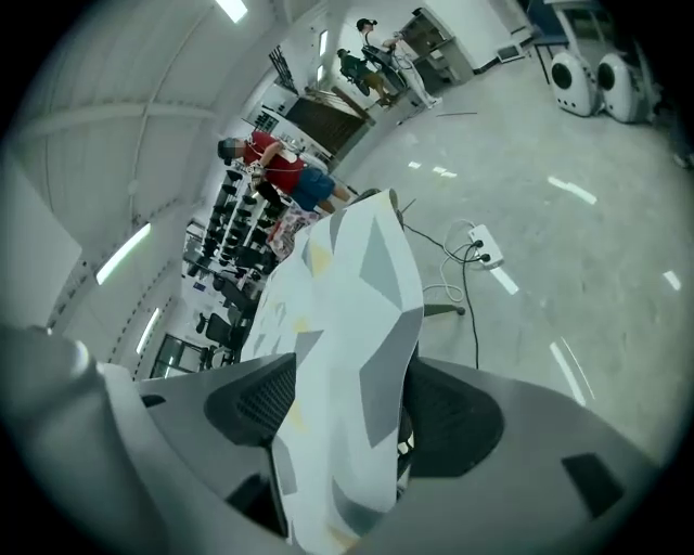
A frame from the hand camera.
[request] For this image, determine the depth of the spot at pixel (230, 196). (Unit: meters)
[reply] 2.404 m
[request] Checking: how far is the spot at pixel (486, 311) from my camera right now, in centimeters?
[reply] 53.9 cm
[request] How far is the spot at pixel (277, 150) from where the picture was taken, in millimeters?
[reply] 1201 mm
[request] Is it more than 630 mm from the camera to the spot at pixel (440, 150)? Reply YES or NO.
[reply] YES
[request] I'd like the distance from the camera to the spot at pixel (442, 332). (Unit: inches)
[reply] 25.7 in
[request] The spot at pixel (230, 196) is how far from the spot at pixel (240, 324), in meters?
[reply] 2.253 m
